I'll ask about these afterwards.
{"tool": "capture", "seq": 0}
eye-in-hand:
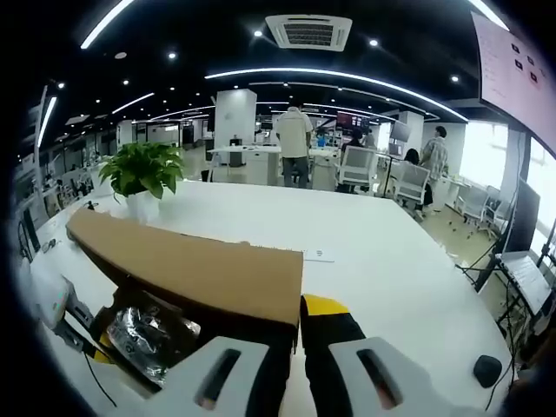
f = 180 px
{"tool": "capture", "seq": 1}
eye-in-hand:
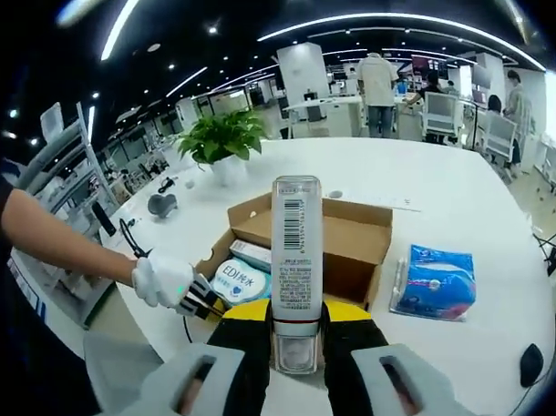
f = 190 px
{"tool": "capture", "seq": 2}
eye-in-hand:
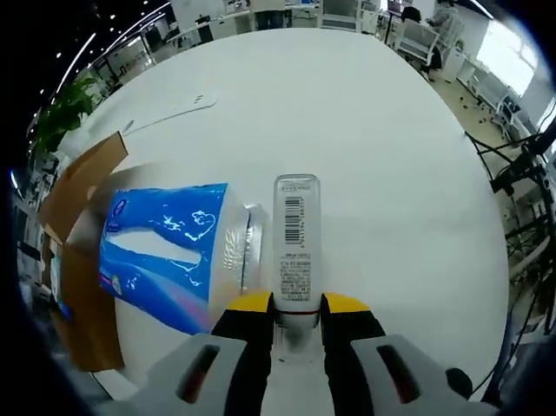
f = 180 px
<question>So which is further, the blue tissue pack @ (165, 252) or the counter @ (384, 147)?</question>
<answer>The counter</answer>
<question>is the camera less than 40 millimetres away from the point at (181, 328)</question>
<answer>No</answer>
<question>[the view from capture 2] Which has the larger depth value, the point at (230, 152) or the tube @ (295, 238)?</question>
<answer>The point at (230, 152)</answer>
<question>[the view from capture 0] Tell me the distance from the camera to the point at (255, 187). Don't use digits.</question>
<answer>Nine hundred sixty-four millimetres</answer>
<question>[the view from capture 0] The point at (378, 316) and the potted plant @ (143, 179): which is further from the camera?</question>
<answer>The potted plant @ (143, 179)</answer>
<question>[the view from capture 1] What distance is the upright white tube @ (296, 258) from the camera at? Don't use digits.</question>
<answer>Ninety-five millimetres</answer>
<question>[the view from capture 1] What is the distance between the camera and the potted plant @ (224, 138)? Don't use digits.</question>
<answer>Six hundred seventy-nine millimetres</answer>
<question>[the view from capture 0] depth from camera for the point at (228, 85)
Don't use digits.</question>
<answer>Three thousand eight hundred ninety-seven millimetres</answer>
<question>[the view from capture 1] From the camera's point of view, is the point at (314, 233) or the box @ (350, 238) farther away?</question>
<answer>The box @ (350, 238)</answer>
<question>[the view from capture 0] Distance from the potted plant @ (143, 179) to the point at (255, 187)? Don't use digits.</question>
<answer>Five hundred ninety-four millimetres</answer>
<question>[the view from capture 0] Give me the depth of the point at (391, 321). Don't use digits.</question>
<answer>Two hundred seventy-two millimetres</answer>
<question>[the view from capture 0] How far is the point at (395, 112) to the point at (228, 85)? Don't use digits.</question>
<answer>Five thousand four hundred three millimetres</answer>
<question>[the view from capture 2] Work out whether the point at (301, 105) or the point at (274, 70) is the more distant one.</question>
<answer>The point at (274, 70)</answer>
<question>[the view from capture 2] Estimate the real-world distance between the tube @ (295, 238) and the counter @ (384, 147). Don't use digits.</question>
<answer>One hundred sixty-five millimetres</answer>
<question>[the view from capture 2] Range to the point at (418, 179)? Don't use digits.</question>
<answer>One hundred seventy millimetres</answer>
